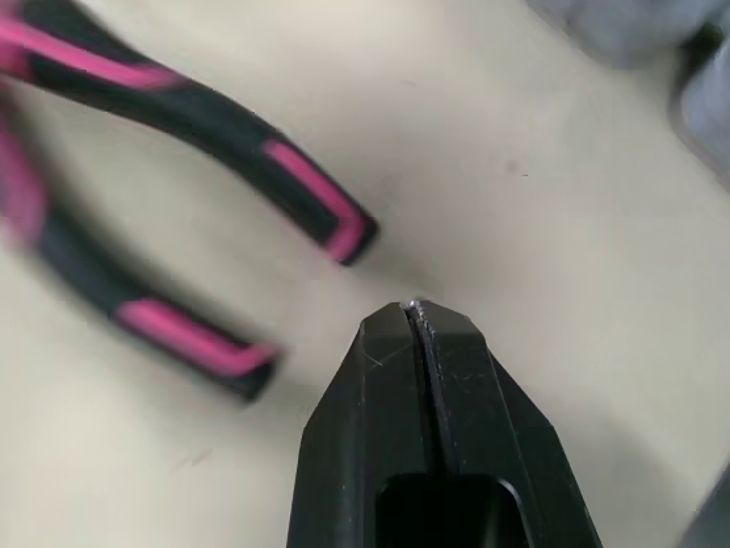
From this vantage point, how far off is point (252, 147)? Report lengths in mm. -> About 113 millimetres
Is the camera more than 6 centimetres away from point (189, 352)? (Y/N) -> Y
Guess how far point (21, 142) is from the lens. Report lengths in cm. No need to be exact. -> About 10 centimetres
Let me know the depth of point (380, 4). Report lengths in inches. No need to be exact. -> About 6 inches
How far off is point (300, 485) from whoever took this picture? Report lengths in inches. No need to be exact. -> About 2 inches
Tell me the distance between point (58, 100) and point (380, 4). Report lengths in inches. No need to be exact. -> About 3 inches
